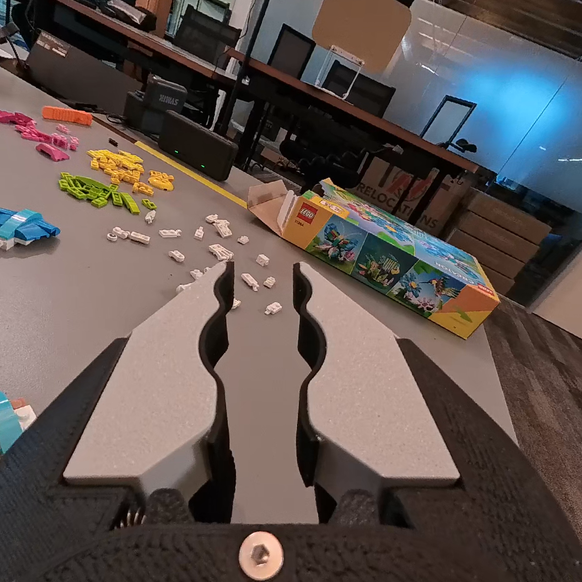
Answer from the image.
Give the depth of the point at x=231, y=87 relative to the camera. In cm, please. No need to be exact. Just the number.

183

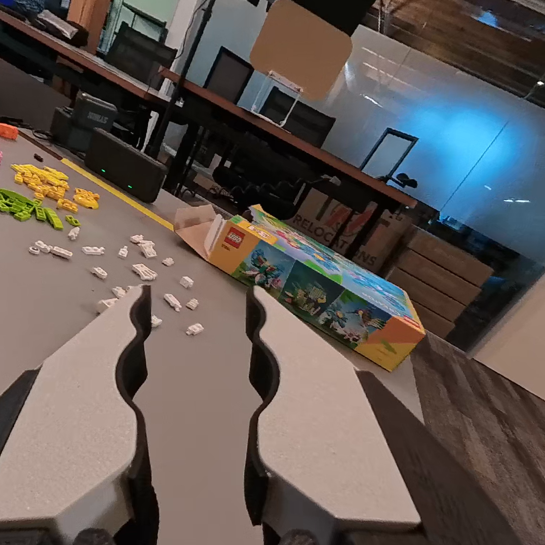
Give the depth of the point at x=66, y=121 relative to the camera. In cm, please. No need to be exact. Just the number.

62

